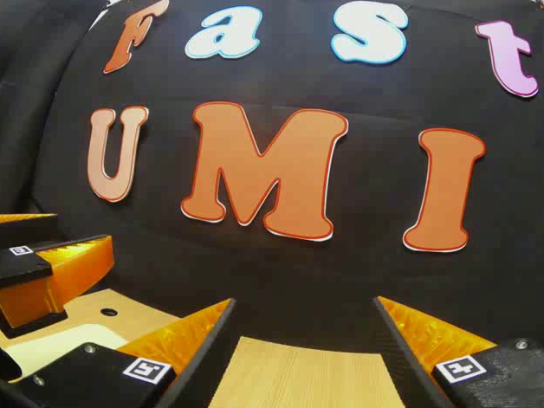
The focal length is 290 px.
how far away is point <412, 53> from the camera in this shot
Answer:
About 51.8 centimeters
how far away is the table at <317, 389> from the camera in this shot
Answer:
About 50.5 centimeters
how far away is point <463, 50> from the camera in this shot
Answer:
About 47.7 centimeters
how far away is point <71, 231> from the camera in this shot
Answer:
About 81.8 centimeters
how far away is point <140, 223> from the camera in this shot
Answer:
About 72.2 centimeters
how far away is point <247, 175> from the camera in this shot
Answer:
About 62.4 centimeters
